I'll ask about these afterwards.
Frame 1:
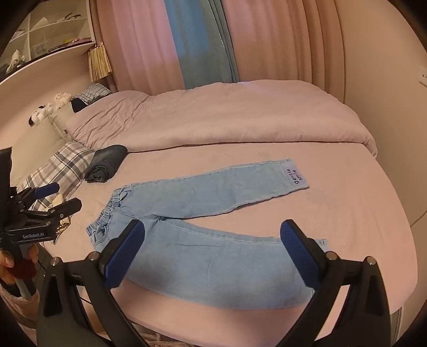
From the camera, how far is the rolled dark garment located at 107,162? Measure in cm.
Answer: 66.1
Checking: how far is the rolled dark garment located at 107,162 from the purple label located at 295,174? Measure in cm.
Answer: 78.7
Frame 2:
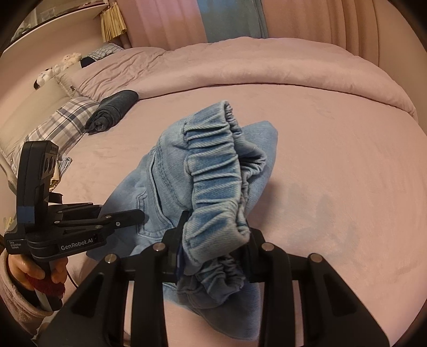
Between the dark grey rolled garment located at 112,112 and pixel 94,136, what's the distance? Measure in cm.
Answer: 12.9
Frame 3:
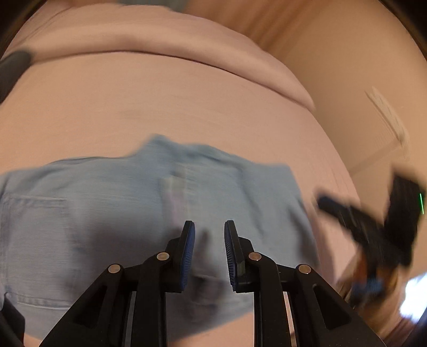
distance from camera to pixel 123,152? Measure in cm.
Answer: 20.8
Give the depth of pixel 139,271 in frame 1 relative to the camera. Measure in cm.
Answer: 33.1
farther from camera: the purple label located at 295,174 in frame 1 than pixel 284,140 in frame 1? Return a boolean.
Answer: false
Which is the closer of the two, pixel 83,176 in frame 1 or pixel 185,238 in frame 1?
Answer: pixel 185,238 in frame 1
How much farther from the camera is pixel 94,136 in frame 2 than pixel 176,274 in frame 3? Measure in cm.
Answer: 43.4
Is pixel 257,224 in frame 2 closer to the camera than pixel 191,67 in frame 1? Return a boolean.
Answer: true
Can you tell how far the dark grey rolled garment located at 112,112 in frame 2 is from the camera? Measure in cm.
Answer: 47.7
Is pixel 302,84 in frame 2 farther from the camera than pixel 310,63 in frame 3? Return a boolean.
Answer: false
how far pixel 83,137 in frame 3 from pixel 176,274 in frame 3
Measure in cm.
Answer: 23.5
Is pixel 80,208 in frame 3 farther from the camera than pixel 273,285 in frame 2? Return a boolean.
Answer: true
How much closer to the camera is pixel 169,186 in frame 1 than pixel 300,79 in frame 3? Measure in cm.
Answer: 48.4
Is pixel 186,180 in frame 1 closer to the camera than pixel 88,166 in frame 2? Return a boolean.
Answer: false
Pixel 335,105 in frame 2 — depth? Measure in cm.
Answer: 31.0
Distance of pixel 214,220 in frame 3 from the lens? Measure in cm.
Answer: 20.4
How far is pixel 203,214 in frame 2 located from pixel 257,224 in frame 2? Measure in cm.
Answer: 11.8
